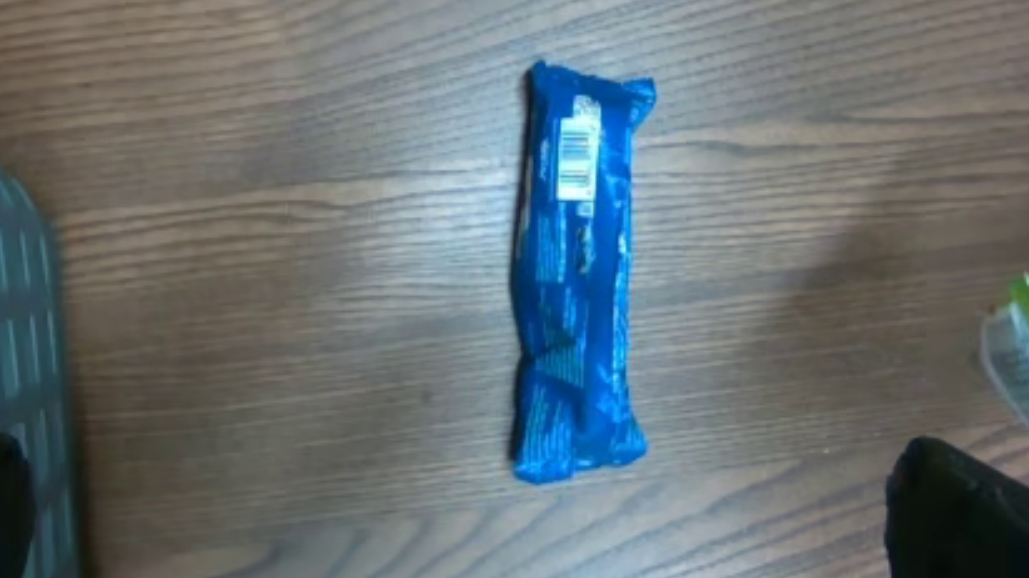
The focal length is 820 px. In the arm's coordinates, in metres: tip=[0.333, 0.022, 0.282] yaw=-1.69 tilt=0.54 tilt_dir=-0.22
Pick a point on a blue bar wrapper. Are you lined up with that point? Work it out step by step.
Blue bar wrapper: pixel (577, 431)
Spot straight below the gripper: (408, 316)
Gap right in the picture ≈ 0.077 m
Gap up in the picture ≈ -0.050 m
Picture right, in the arm's axes = (cos(yaw), sin(yaw)) = (cos(-1.69), sin(-1.69)) = (-0.119, -0.993)
Picture up, in the arm's axes = (-sin(yaw), cos(yaw)) = (0.993, -0.119)
Move = gap right × picture right + gap up × picture up = 0.077 × (-0.119, -0.993) + (-0.050) × (0.993, -0.119) = (-0.059, -0.071) m
New position = tip + move = (0.333, 0.022) + (-0.059, -0.071) = (0.274, -0.049) m
Distance to move = √((-0.059)² + (-0.071)²) = 0.092 m
Lined up (within 0.02 m)? 0.092 ≥ 0.02, so no
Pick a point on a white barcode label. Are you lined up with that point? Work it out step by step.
White barcode label: pixel (577, 128)
Spot straight below the gripper: (408, 316)
Gap right in the picture ≈ 0.074 m
Gap up in the picture ≈ 0.086 m
Picture right, in the arm's axes = (cos(yaw), sin(yaw)) = (cos(-1.69), sin(-1.69)) = (-0.119, -0.993)
Picture up, in the arm's axes = (-sin(yaw), cos(yaw)) = (0.993, -0.119)
Move = gap right × picture right + gap up × picture up = 0.074 × (-0.119, -0.993) + 0.086 × (0.993, -0.119) = (0.077, -0.084) m
New position = tip + move = (0.333, 0.022) + (0.077, -0.084) = (0.410, -0.062) m
Distance to move = √(0.077² + (-0.084)²) = 0.114 m
Lined up (within 0.02 m)? 0.114 ≥ 0.02, so no
